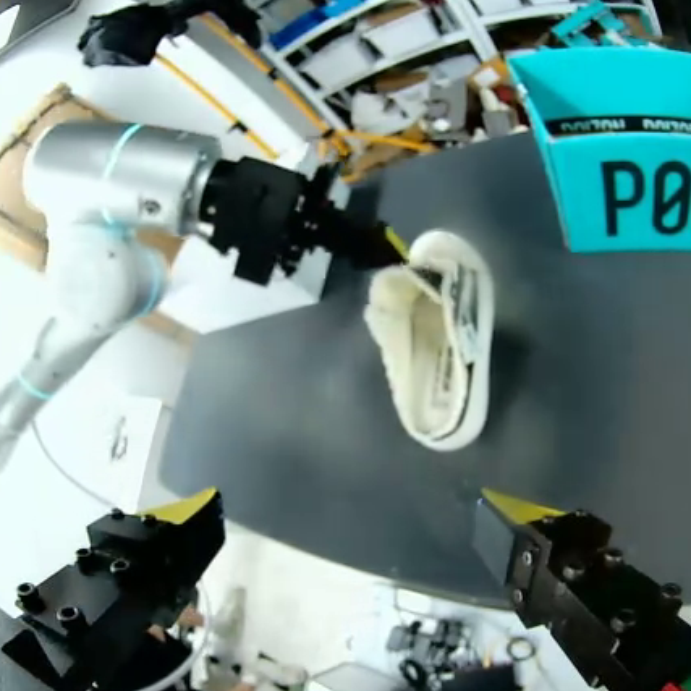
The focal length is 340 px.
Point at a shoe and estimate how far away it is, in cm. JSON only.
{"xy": [436, 360], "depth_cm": 34.2}
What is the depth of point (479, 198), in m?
0.43
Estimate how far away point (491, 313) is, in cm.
34.3
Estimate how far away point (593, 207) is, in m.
0.25
